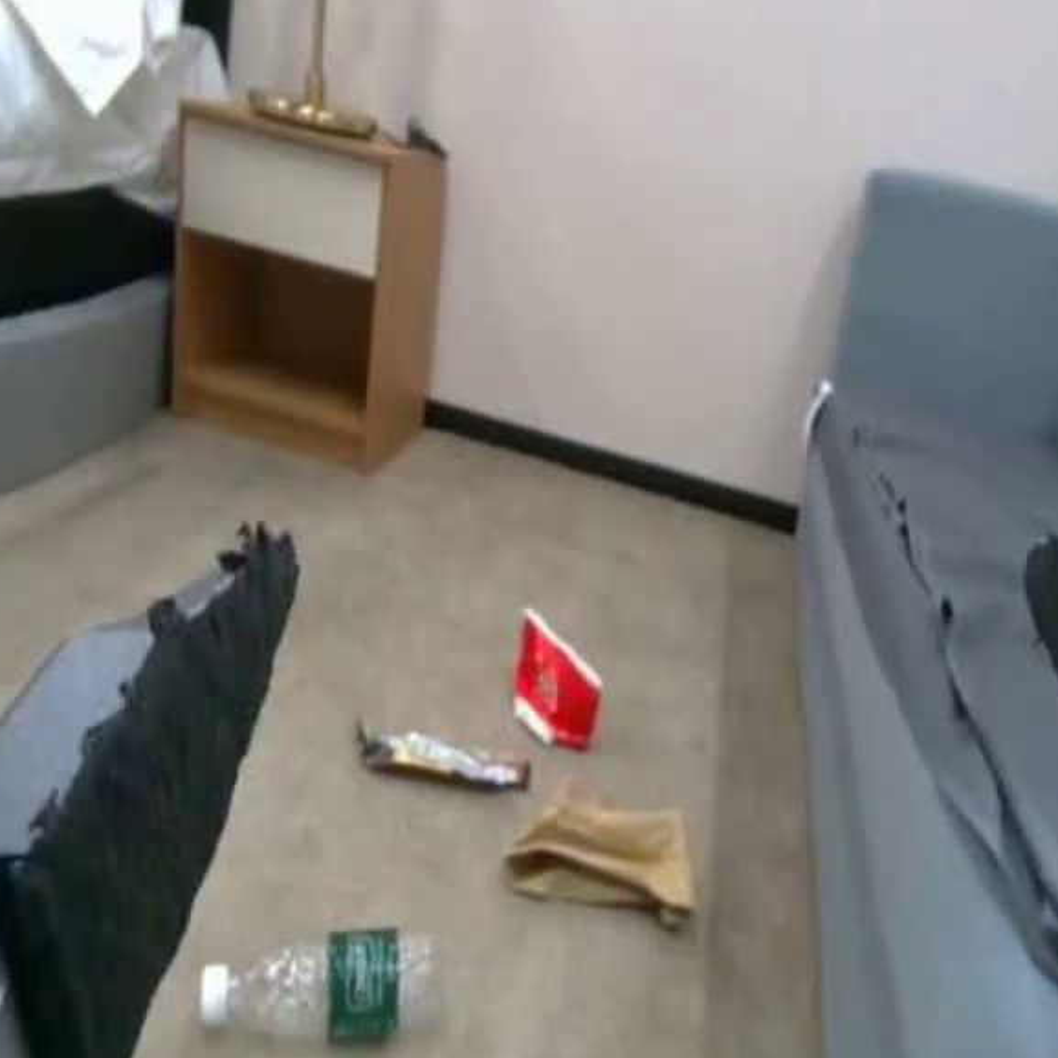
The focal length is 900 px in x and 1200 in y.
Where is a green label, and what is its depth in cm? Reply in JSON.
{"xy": [363, 956], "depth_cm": 69.7}
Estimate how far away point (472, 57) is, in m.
1.805
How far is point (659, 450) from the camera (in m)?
1.907
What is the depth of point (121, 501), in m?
1.368
